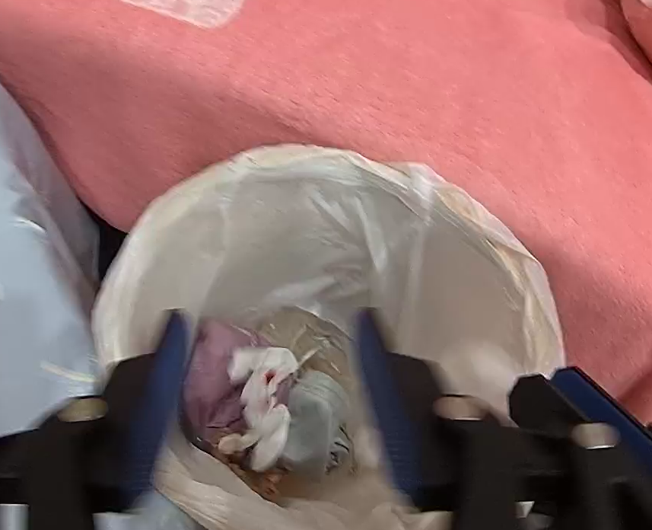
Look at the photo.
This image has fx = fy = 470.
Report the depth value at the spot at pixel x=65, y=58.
12.2 in.
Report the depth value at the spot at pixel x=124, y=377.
3.8 in.
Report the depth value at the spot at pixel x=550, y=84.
14.4 in.
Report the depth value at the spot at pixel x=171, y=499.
7.1 in.
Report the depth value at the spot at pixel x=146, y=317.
9.5 in.
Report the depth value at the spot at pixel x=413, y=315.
14.6 in.
